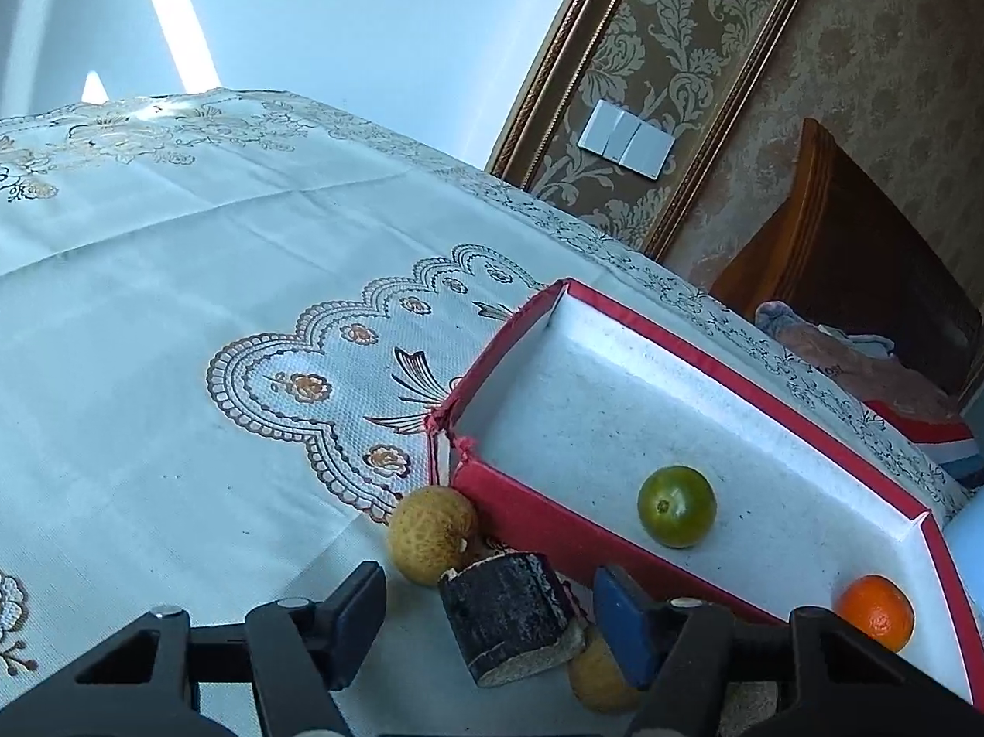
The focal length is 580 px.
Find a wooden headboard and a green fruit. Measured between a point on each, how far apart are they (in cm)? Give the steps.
Wooden headboard: at (838, 250), depth ≈ 113.6 cm
Green fruit: at (674, 499), depth ≈ 22.5 cm
Offset across the image ≈ 87.6 cm
Depth offset = 113.6 - 22.5 = 91.1 cm
Distance = √(offset across the image² + depth offset²) = √(87.6² + 91.1²) = 126.4 cm
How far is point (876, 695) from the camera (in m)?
0.060
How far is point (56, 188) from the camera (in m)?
0.259
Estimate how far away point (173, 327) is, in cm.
21.6
